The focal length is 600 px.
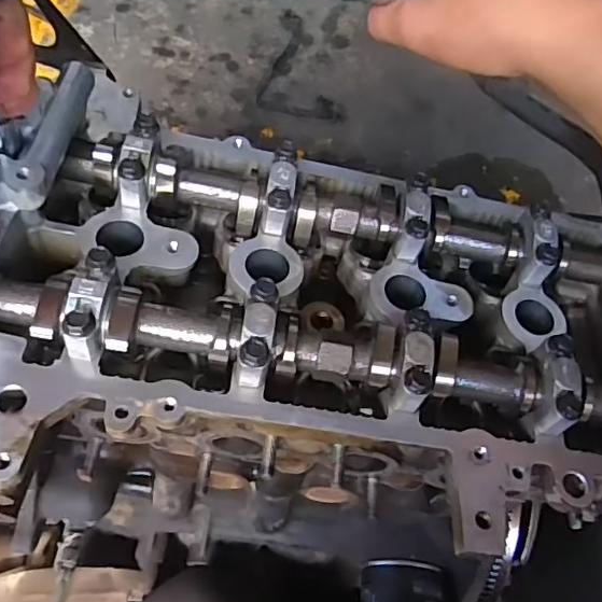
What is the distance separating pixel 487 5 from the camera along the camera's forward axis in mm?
256

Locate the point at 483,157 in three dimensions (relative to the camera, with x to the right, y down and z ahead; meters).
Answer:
(0.303, -0.235, 0.995)

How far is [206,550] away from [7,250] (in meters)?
0.314

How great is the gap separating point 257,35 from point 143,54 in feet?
0.666

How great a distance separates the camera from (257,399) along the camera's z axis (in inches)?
11.41

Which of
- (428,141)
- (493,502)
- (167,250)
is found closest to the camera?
(493,502)

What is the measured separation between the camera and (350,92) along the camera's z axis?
1.037 meters

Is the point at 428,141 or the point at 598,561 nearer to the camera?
the point at 598,561

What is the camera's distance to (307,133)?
100.9 centimetres

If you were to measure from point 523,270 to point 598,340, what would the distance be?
3.20 inches

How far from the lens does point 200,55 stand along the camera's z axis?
1077 millimetres

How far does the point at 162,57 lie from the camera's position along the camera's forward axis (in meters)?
1.079

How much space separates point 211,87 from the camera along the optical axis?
104.2 centimetres

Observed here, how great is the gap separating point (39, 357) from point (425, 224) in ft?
0.698

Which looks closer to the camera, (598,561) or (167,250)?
(167,250)

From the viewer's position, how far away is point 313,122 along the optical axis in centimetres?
101.4

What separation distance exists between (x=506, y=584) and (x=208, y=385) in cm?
36.3

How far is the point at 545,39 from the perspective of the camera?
24.7 centimetres

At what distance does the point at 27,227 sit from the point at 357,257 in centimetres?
18.5

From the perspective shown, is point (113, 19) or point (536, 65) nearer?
point (536, 65)

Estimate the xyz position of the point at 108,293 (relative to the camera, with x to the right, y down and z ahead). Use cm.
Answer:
(-9.0, -0.3, 28.7)

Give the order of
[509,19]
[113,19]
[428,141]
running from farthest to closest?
[113,19], [428,141], [509,19]

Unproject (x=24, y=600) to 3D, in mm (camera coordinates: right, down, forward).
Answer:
(-212, 230, 454)
